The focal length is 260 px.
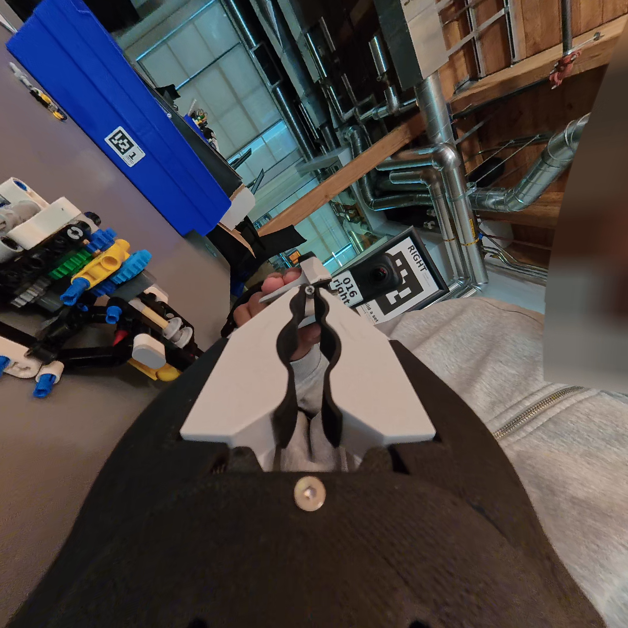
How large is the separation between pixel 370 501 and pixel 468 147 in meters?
3.965

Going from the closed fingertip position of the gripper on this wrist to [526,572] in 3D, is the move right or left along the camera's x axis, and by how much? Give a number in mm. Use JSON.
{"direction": "right", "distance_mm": 33}

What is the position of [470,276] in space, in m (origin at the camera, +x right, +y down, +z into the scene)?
(1.804, -0.432, 3.036)

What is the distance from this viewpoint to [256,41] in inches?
195.25

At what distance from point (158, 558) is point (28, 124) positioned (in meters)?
0.376

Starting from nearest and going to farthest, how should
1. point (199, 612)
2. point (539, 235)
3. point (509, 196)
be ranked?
1. point (199, 612)
2. point (509, 196)
3. point (539, 235)

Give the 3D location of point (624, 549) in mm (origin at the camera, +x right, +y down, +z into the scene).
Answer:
(176, 133, 149)

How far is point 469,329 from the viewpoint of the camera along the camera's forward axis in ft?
1.076

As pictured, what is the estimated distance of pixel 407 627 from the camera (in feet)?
0.120

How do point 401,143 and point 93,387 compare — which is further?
point 401,143

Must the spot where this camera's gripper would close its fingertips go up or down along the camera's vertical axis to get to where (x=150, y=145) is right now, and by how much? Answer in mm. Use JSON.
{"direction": "up", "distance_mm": 225}

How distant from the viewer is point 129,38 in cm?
469.9

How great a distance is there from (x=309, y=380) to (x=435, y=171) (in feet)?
9.605

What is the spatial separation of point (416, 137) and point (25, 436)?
12.927ft

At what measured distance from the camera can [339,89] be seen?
154.46 inches

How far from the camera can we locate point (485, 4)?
7.277 feet

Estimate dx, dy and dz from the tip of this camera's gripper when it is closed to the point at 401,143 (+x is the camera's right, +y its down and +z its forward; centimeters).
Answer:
(94.0, -181.5, 267.9)

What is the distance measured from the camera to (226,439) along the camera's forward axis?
2.50 inches

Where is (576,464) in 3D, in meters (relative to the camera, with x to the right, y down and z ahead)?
(0.192, 0.110, 0.192)

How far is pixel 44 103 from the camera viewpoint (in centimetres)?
29.4

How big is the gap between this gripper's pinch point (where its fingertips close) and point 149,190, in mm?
394

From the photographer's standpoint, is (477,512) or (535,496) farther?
(535,496)

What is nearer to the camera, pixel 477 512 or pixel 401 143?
pixel 477 512

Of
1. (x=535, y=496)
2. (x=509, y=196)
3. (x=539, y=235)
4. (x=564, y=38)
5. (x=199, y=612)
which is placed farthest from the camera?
(x=539, y=235)

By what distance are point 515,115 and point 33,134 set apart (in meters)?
3.611

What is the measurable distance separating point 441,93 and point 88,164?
2994mm

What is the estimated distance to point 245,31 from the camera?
4829 mm
